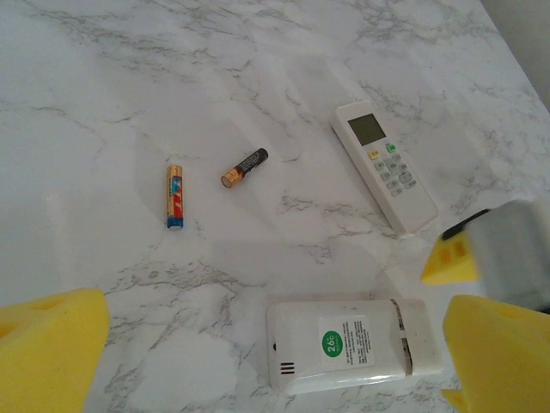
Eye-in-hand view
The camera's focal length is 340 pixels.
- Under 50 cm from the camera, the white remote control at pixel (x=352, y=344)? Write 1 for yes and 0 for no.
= 1
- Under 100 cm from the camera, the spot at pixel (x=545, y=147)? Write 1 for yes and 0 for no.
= 1
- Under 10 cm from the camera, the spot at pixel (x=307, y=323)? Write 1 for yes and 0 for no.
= 0
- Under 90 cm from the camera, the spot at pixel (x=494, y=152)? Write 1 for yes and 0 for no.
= 1
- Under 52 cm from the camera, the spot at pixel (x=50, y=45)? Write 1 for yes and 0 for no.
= 1
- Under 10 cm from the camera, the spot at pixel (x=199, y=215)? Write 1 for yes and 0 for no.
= 0
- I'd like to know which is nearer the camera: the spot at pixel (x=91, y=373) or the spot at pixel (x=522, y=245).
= spot at pixel (x=91, y=373)
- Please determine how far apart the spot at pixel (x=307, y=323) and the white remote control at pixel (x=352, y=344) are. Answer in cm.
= 3.5
